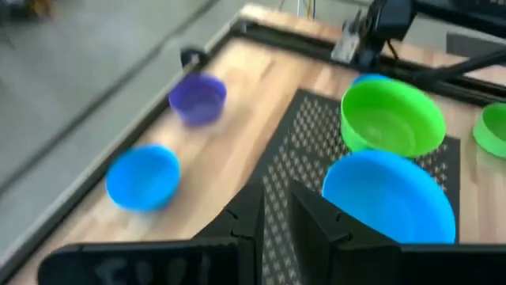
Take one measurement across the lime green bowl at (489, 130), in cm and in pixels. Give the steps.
Real span ≈ 9.6 cm
Edges: (489, 105), (489, 152)
Span in pixels = 152 − 105 = 47 px
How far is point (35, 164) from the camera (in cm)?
147.6
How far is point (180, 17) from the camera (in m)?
2.38
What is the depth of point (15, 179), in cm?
142.2
